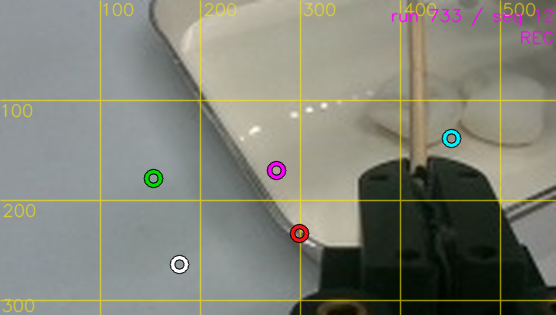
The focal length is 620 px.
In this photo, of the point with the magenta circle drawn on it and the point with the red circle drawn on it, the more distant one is the point with the magenta circle drawn on it.
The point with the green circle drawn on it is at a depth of 7.9 in.
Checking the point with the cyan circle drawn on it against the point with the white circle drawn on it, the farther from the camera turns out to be the point with the cyan circle drawn on it.
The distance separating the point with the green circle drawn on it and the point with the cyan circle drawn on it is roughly 3.9 in.
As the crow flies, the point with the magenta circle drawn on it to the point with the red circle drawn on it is 1.6 in.
